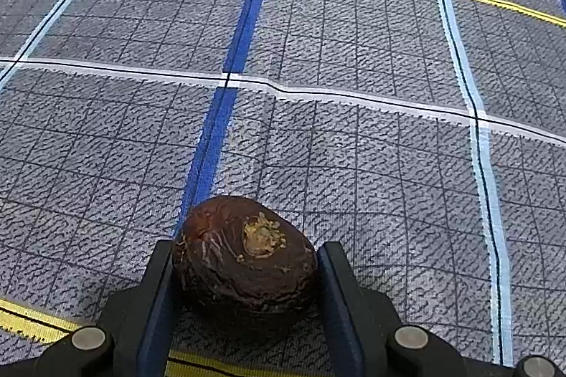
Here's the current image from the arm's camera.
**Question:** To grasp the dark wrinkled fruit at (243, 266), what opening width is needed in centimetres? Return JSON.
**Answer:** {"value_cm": 3.7}

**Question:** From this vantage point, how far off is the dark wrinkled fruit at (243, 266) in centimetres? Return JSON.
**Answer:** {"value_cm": 10.1}

